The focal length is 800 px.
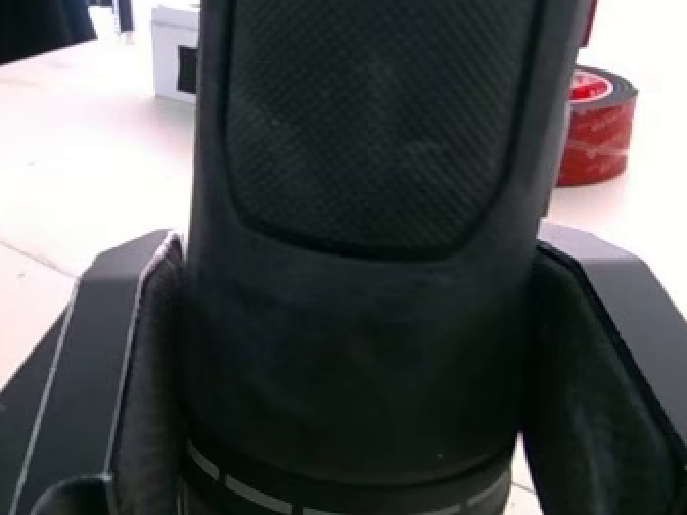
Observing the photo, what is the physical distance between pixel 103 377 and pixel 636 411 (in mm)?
42

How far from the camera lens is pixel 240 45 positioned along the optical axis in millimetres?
67

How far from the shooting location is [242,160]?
2.76 inches

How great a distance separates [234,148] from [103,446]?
28 millimetres

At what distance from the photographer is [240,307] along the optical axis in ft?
0.245

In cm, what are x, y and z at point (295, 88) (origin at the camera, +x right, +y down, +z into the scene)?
(-0.4, -1.4, 6.7)

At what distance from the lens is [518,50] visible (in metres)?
0.067

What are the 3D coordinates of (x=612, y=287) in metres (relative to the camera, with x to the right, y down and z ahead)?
(0.024, 0.003, 0.075)

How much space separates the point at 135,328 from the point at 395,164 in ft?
0.090

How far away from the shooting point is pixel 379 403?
0.076 meters

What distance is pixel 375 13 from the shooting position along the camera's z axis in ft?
0.209

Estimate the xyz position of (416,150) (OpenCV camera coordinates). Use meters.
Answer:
(0.006, -0.009, 0.068)

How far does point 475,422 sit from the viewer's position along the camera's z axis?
0.080 meters

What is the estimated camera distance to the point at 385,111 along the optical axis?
0.217ft

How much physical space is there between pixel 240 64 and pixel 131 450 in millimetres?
33

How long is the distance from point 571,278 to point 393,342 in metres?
0.018

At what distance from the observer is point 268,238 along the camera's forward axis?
7.1 centimetres

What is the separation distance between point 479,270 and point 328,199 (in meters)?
0.015
